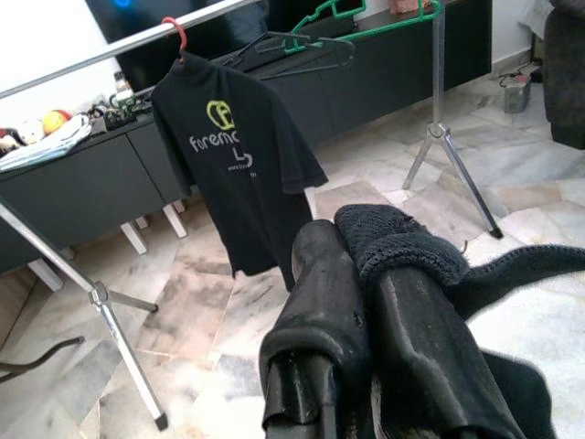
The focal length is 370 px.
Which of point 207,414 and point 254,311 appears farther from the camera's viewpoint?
point 254,311

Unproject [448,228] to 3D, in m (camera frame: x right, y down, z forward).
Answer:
(0.511, 0.050, 1.206)

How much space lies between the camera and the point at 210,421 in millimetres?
910

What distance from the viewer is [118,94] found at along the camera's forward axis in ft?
5.08

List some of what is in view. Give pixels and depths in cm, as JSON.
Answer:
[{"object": "black garment", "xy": [403, 241], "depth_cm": 7.1}]

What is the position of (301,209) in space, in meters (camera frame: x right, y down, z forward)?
(0.019, -0.007, 0.864)

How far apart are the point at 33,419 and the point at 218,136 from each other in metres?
1.01

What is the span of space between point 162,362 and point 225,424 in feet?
1.04

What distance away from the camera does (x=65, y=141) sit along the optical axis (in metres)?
1.27

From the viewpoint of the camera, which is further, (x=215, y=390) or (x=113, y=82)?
(x=113, y=82)

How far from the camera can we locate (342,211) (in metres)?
0.10

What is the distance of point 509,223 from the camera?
1.14m

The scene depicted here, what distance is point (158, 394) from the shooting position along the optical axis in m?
1.01

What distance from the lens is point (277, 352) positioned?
0.216 feet

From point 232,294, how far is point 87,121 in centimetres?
91.4

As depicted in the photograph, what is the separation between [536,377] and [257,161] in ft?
2.42

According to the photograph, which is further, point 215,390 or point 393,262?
point 215,390

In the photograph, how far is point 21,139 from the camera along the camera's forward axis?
1486 millimetres
